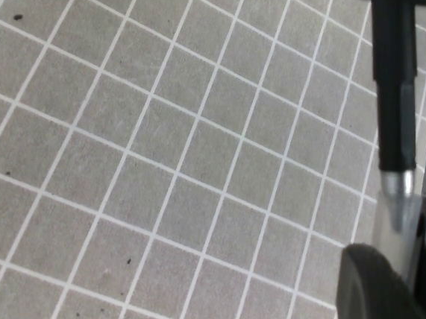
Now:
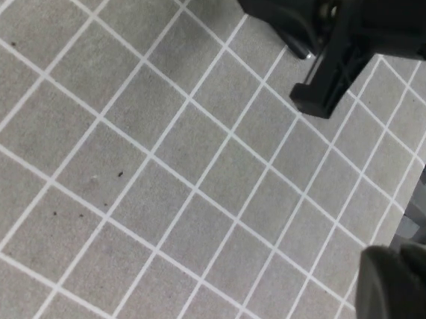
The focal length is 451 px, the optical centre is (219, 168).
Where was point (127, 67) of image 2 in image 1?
[113, 162]
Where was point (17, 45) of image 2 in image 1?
[11, 173]
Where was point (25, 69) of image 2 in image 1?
[23, 192]
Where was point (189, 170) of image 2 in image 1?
[193, 239]
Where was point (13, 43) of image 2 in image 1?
[7, 172]
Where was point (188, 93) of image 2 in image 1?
[174, 168]
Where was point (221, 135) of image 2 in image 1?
[215, 197]
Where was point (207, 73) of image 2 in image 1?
[188, 145]
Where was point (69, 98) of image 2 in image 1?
[67, 205]
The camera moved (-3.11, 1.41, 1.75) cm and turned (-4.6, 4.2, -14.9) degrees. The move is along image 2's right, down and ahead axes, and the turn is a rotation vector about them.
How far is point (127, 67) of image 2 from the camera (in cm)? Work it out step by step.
Match in image 1: (113, 162)
Lens distortion: small
With the camera's turn undone = (113, 162) rotated by (4.6, -4.2, 14.9) degrees = (87, 93)
Parallax in x = 87 - 127 = -40 px
Pixels from centre = 87 - 219 = -132 px
Depth = (focal length * move right - pixels from centre * move ahead) / parallax = (451 * (-3.11) - (-132) * 1.75) / (-40) = (-1402.61 - (-231)) / (-40) = -1171.61 / (-40) = 29.3 cm
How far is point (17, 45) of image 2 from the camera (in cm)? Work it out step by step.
Match in image 1: (11, 173)
Lens distortion: small
With the camera's turn undone = (11, 173) rotated by (4.6, -4.2, 14.9) degrees = (-21, 76)
Parallax in x = -21 - 17 = -38 px
Pixels from centre = -21 - 219 = -240 px
Depth = (focal length * move right - pixels from centre * move ahead) / parallax = (451 * (-3.11) - (-240) * 1.75) / (-38) = (-1402.61 - (-420)) / (-38) = -982.61 / (-38) = 25.9 cm
